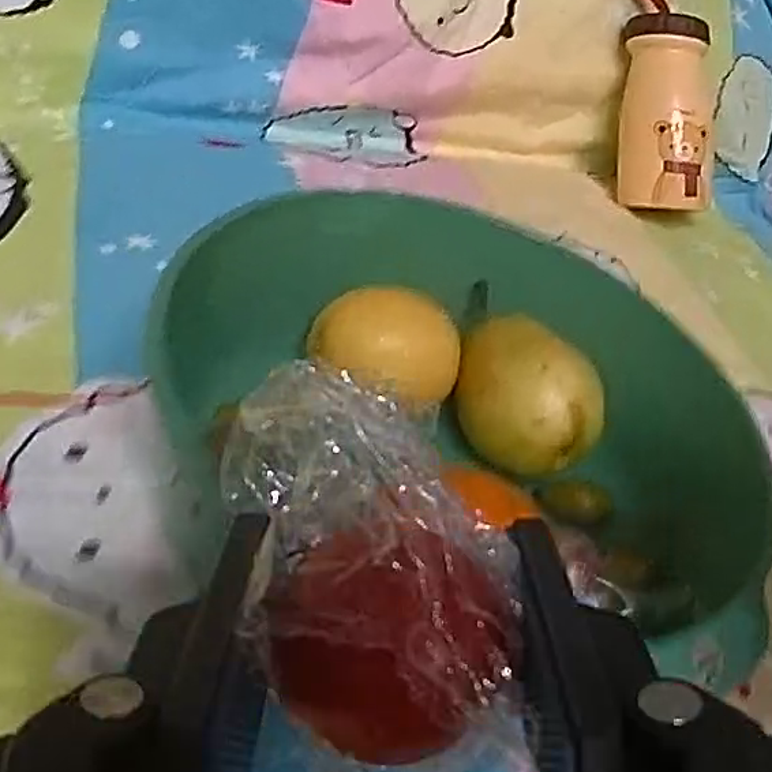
Which way should I push the yellow bear-print bottle near (662,116) to get it farther from the yellow pear near (529,396): left or right, from the camera's view?
right
To grab the yellow lemon near (386,341) from the side while staying clear of the yellow bear-print bottle near (662,116), approach from its left or right side, camera's view?
left
Which side of centre, left or right, is the only one the part of the green bowl near (686,396) is present in?
right
If a horizontal line sweeps down the photo from its top edge, which would it touch first, the yellow bear-print bottle near (662,116) or the yellow lemon near (386,341)?
the yellow bear-print bottle
If I pad the canvas so the yellow pear near (529,396) ends up centred, which side needs the extra padding, right or left?
right
